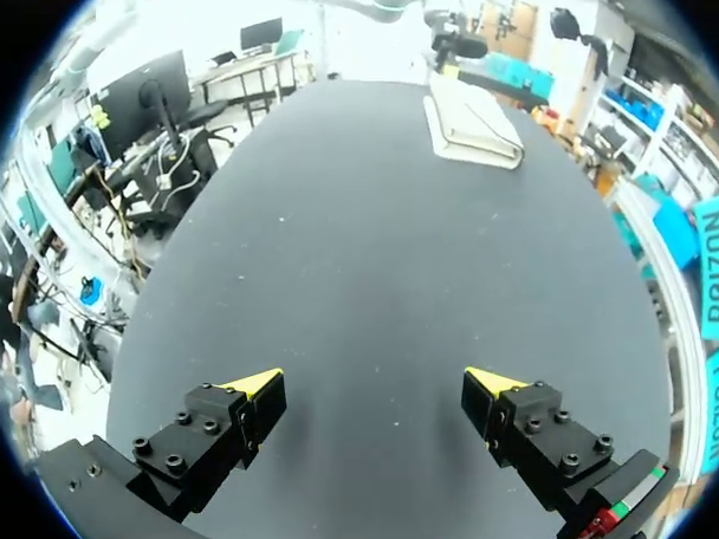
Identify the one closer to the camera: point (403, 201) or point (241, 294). point (241, 294)
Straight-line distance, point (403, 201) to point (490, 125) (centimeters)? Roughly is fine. 21
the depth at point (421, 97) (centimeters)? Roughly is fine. 49
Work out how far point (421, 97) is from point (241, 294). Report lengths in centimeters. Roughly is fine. 58
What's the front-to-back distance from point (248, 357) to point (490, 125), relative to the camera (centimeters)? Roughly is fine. 13
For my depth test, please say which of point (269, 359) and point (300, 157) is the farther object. point (300, 157)
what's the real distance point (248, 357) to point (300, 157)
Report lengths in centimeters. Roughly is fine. 26
